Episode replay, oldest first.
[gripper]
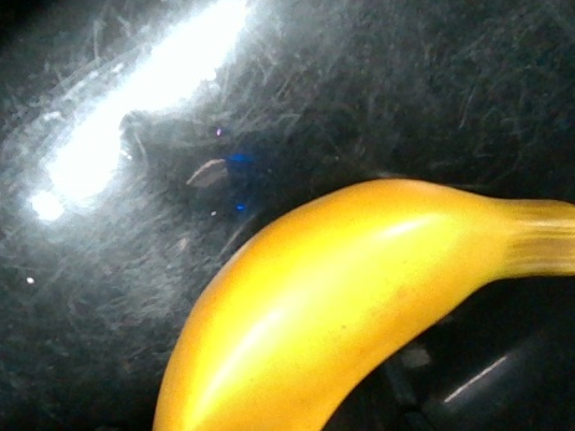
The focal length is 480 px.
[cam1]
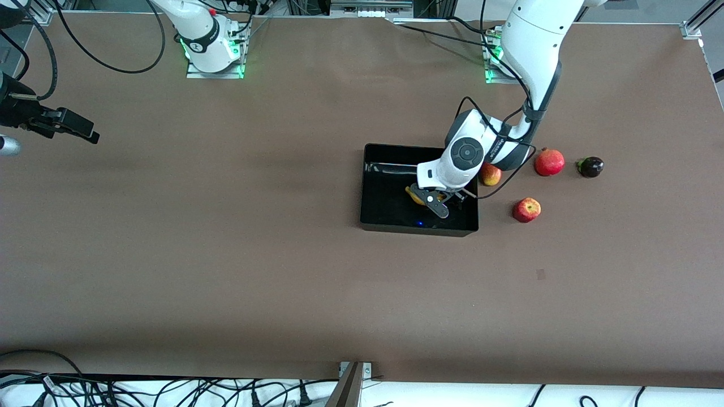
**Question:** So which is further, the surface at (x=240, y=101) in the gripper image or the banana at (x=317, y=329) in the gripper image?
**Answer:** surface at (x=240, y=101) in the gripper image

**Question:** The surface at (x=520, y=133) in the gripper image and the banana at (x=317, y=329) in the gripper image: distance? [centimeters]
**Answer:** 7.8

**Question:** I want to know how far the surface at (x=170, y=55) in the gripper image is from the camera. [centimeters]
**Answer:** 11.6

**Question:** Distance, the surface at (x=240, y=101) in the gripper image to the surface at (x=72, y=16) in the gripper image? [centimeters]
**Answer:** 4.3

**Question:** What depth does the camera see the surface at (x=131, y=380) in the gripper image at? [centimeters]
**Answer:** 12.9

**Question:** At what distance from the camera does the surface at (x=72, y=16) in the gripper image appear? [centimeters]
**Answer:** 11.4

